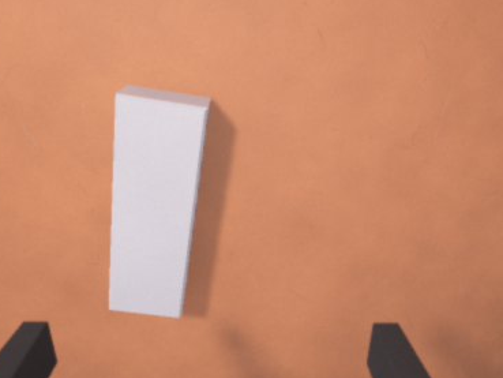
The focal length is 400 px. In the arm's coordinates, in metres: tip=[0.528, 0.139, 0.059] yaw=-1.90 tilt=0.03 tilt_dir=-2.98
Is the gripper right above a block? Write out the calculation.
Block: at (154, 197)
Spot straight below the gripper: (222, 201)
Error right in the image ≈ -0.031 m
Error up in the image ≈ 0.014 m
Image right, in the arm's axes = (cos(yaw), sin(yaw)) = (cos(-1.90), sin(-1.90)) = (-0.323, -0.946)
Image up, in the arm's axes = (-sin(yaw), cos(yaw)) = (0.946, -0.323)
Move = error right × image right + error up × image up = -0.031 × (-0.323, -0.946) + 0.014 × (0.946, -0.323) = (0.023, 0.025) m
New position = tip + move = (0.528, 0.139) + (0.023, 0.025) = (0.551, 0.164) m
Distance to move = √(0.023² + 0.025²) = 0.034 m
Lined up (within 0.02 m)? 0.034 ≥ 0.02, so no
